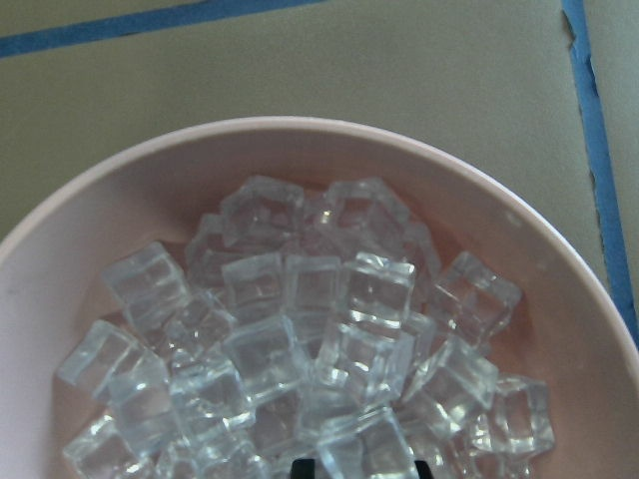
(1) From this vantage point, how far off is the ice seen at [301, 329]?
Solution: That's 16.0 cm.
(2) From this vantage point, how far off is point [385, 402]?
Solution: That's 15.7 cm.
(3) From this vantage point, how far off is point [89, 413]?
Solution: That's 17.5 cm.
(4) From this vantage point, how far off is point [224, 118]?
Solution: That's 22.2 cm.
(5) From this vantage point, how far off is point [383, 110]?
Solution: That's 21.9 cm.
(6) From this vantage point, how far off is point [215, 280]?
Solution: That's 16.9 cm.
